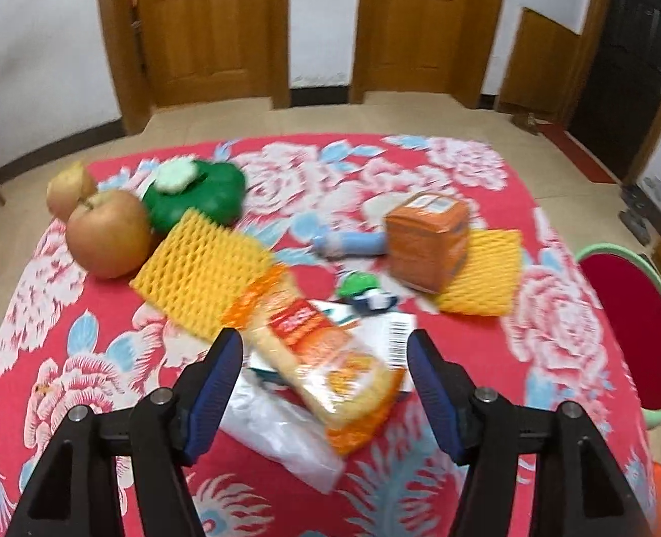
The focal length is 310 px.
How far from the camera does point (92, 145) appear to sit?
1.372 meters

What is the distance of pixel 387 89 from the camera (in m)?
1.867

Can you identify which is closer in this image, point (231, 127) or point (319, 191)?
point (319, 191)

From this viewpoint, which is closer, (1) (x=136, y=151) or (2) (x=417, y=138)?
(2) (x=417, y=138)

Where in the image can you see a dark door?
(637,54)

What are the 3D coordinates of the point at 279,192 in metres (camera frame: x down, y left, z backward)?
(-0.069, 0.046, -0.276)

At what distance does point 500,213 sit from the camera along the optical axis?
10.90 inches

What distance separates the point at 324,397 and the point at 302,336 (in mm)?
31

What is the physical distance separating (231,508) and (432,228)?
7.59 inches

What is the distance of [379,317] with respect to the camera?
0.586ft

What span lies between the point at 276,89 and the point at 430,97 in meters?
1.104

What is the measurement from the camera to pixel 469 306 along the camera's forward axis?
19.0 centimetres

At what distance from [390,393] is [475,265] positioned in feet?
0.406

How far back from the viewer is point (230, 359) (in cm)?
10.2

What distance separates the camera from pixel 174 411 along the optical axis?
6.9 centimetres

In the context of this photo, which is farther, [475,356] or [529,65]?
[529,65]

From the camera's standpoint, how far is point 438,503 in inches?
4.99

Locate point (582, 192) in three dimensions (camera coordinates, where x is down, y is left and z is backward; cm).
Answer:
(-41.8, -147.0, -133.9)
